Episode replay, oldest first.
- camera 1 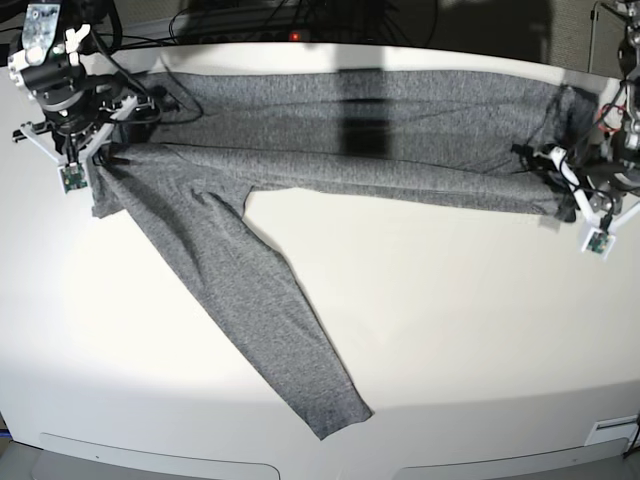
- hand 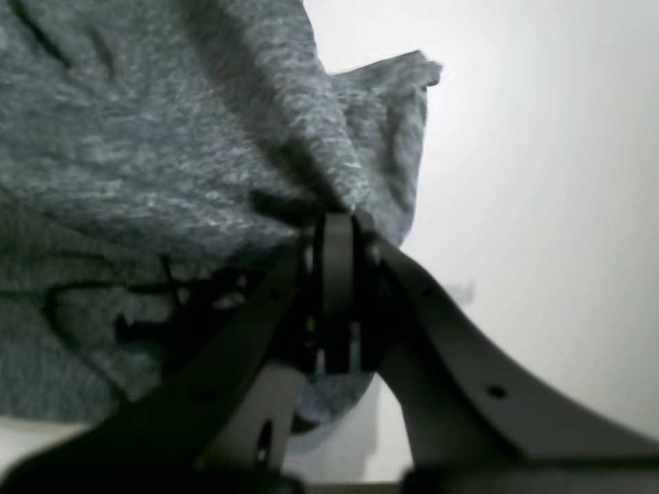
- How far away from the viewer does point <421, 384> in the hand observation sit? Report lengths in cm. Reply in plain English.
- Along the camera's viewing axis, point <421, 384> in the hand observation is 7.1cm out.
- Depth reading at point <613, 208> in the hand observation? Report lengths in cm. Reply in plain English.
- Point <613, 208> in the hand observation appears at a camera distance of 26.5cm.
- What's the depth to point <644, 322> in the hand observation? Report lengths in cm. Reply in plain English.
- The distance between the lens and point <644, 322> in the hand observation is 27.4cm.
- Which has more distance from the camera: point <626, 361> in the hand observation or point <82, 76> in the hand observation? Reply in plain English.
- Between point <626, 361> in the hand observation and point <82, 76> in the hand observation, the one that lies farther from the camera is point <626, 361> in the hand observation.
